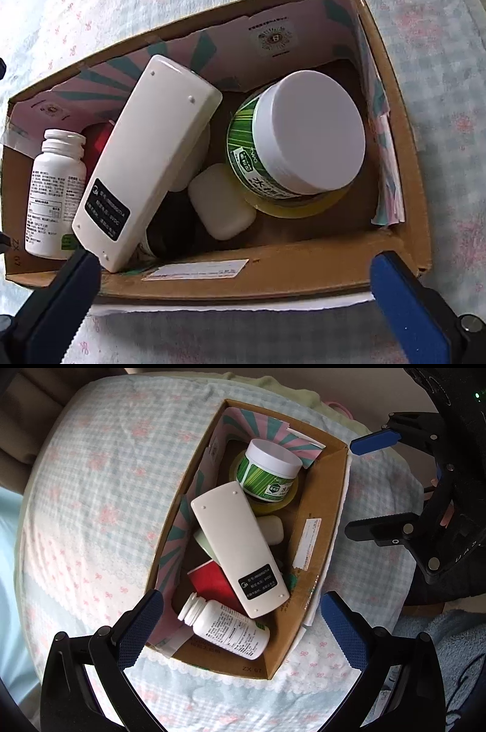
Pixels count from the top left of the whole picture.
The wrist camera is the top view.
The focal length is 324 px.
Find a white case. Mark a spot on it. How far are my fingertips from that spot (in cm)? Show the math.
Where the fingertips would meet: pixel (235, 251), depth ≈ 12.9 cm
White case: pixel (222, 211), depth ≈ 24.4 cm
Ahead = object depth - fingertip depth = 24.4 - 12.9 = 11.5 cm
Right of the fingertips ≈ -0.9 cm
Down from the fingertips ≈ 0.1 cm
Straight-line distance = √(ahead² + right² + down²) = √(11.5² + (-0.9)² + 0.1²) = 11.5 cm
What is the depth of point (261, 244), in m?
0.245
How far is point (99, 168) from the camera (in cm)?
21.5
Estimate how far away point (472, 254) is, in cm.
18.4
